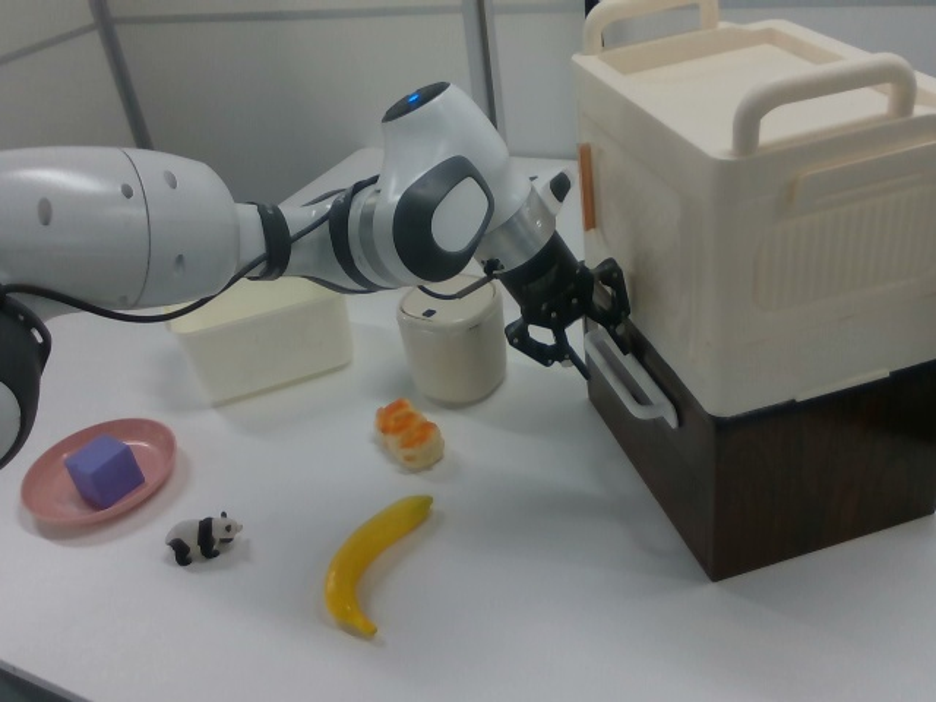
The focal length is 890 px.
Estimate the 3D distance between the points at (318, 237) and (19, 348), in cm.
33.1
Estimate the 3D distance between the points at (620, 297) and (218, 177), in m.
0.44
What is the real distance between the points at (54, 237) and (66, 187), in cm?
3.2
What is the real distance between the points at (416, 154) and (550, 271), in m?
0.18
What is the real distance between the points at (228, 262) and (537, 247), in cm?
31.6
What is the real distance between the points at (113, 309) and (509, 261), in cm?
37.0
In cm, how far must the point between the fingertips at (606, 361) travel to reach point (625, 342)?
3.2
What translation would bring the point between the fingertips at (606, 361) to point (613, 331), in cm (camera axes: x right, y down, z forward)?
0.3, -3.3, -3.2
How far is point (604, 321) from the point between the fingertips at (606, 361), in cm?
6.1
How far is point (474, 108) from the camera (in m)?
0.78
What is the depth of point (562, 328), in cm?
91.1
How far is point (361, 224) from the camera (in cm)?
75.4
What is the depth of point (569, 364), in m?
0.95
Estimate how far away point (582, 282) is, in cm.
89.4
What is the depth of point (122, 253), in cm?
55.7
